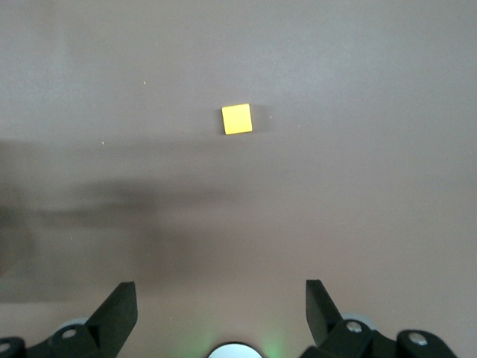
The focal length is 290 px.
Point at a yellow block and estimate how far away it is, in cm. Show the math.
Location: (237, 118)
Opposite edges: (235, 105), (239, 133)
Size in the image = sqrt((239 - 235)^2 + (133 - 105)^2) = 28 px
Physical size ≈ 5.1 cm
Depth = focal length * physical size / size in the image = 290 * 5.1 / 28 = 52.8 cm
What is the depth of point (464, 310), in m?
0.665
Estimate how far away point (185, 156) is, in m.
0.596
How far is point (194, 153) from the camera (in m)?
0.593
